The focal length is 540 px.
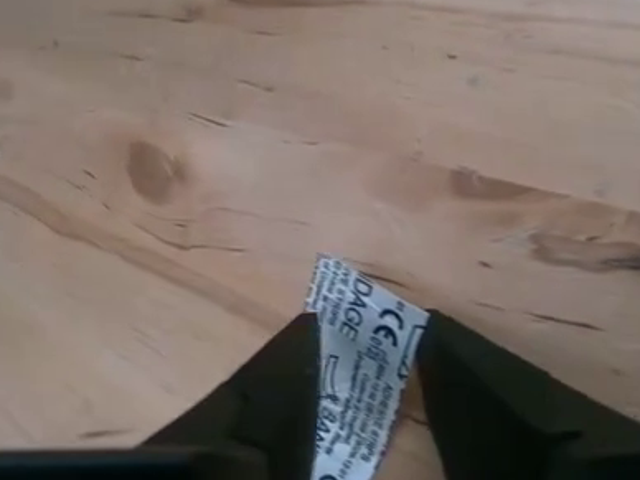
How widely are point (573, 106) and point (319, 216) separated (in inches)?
2.12

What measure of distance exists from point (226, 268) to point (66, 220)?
0.073 metres

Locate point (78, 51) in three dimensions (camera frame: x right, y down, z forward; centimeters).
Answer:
(-7.9, -6.1, 17.3)

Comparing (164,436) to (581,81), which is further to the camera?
(581,81)

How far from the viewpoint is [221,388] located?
2.84 inches

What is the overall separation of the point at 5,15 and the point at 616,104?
21.5 centimetres

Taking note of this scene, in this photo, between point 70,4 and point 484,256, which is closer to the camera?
point 484,256

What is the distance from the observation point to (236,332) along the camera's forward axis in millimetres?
128

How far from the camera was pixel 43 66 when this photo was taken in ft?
0.610

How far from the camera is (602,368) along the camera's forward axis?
0.084 meters

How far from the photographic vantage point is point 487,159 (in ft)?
0.314

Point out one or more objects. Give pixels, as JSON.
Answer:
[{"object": "clear bandage packet", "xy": [357, 375]}]

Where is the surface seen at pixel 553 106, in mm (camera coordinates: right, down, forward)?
(40, -23, 90)

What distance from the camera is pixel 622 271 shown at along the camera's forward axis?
83 mm

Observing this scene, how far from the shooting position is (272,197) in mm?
124

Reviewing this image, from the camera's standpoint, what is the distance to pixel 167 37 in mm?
148

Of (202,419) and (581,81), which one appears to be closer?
(202,419)

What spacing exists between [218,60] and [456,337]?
3.61 inches
